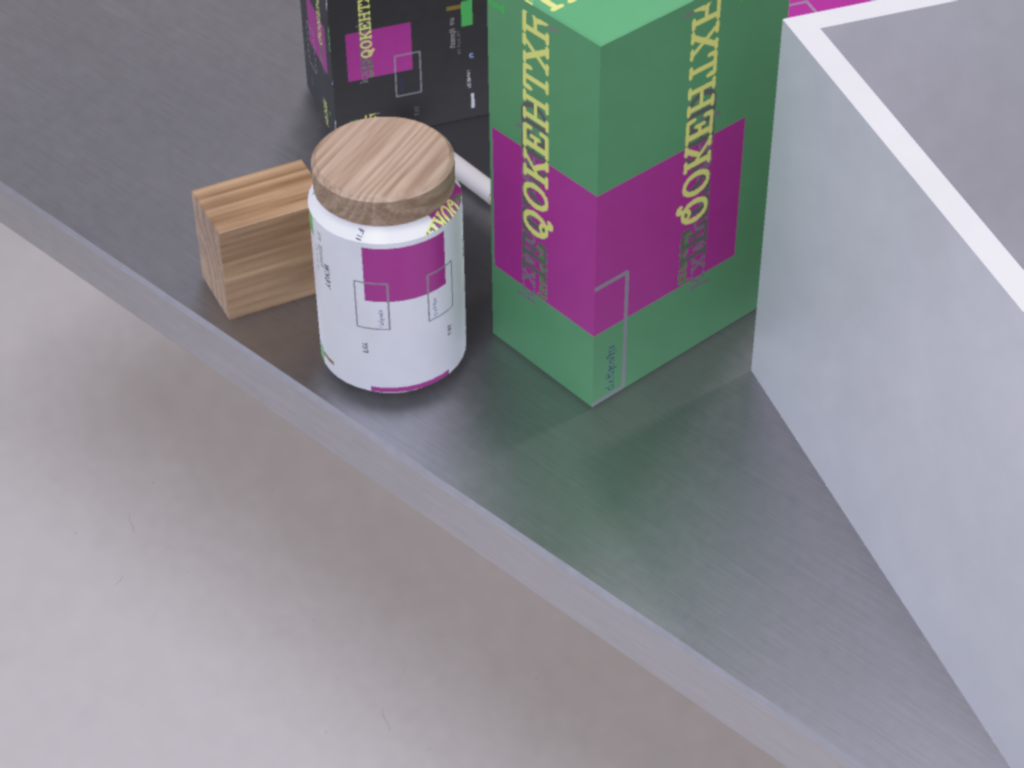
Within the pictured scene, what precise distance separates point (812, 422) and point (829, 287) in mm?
69

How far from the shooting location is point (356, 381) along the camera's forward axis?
86.9cm

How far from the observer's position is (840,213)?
763 millimetres

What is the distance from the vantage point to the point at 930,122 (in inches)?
32.14

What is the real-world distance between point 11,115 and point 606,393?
0.348 meters

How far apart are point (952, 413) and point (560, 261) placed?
0.188 metres

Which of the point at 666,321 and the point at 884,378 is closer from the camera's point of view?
the point at 884,378

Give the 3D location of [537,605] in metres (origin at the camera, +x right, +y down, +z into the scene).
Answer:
(0.020, 0.169, 1.630)

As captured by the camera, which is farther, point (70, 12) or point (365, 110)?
point (70, 12)

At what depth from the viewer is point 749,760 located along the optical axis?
1518mm

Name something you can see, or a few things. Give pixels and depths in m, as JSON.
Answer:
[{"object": "block", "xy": [256, 238], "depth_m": 0.892}]

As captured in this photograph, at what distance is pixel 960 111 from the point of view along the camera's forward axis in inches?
32.20

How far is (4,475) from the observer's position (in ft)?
5.711

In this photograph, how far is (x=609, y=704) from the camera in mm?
1557

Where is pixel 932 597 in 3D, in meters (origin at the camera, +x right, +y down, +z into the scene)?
(0.150, 0.076, 0.762)

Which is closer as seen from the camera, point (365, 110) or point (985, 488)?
point (985, 488)

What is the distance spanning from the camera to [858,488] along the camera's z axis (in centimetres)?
80.5

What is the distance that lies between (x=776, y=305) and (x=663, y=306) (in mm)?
49
